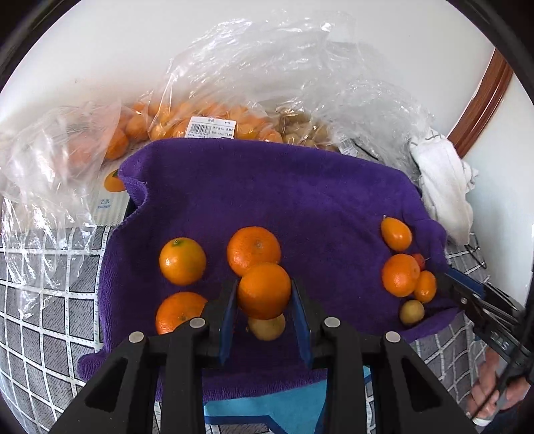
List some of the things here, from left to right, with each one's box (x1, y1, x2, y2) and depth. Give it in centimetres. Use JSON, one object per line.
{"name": "purple towel", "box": [78, 139, 457, 401], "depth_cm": 20.8}
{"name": "clear plastic bag", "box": [141, 13, 432, 181], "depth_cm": 22.8}

